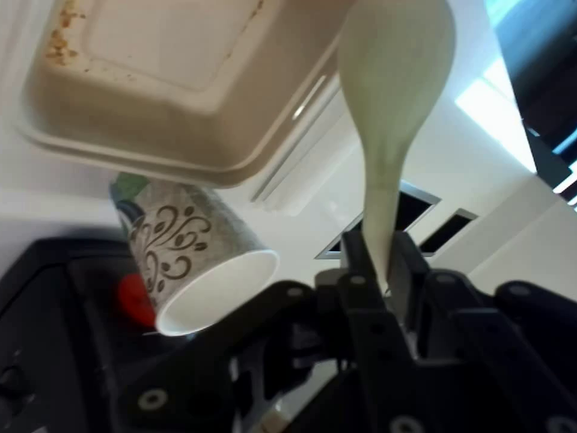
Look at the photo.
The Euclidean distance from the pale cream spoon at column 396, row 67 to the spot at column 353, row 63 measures 0.014 m.
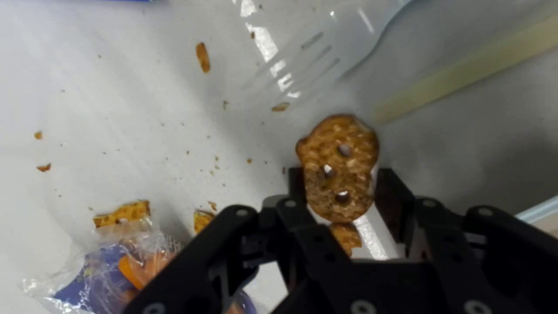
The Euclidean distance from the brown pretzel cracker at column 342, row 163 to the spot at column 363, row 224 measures 0.044 m.
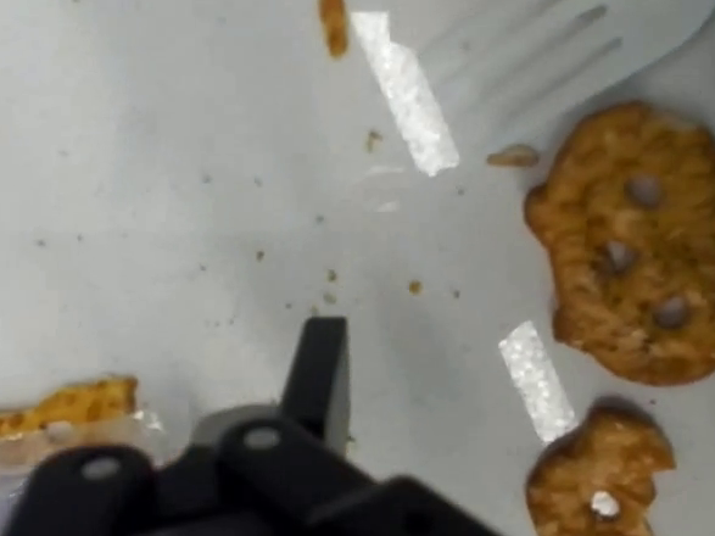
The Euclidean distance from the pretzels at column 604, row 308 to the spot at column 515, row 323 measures 0.019 m.
